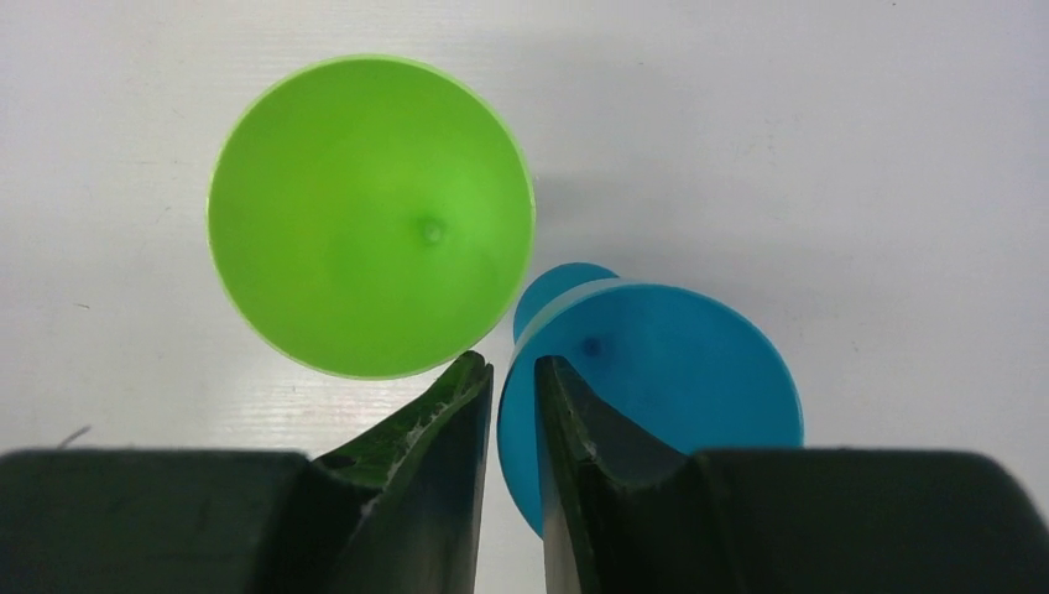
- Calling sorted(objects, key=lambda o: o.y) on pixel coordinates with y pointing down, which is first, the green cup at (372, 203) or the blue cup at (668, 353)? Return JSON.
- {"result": "the green cup"}
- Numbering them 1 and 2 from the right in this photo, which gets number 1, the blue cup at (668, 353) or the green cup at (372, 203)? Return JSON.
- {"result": "the blue cup"}
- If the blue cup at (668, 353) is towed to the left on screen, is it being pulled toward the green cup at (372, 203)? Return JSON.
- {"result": "yes"}
